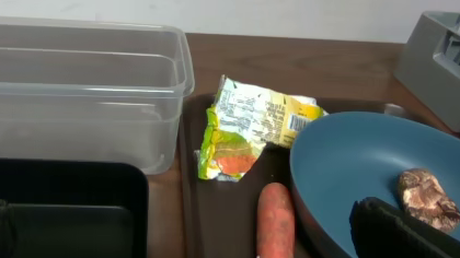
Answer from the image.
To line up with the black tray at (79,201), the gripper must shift left.
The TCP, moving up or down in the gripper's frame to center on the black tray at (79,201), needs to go 13.5 centimetres down.
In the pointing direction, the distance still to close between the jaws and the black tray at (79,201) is 14.8 centimetres.
